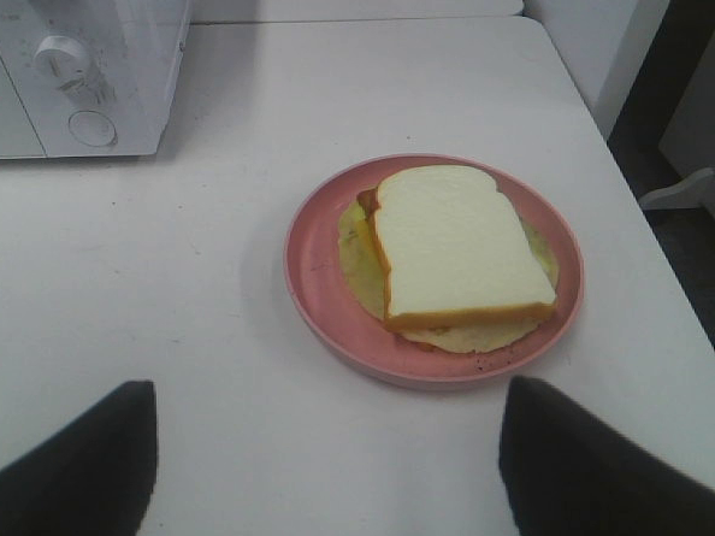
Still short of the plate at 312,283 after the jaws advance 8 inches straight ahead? yes
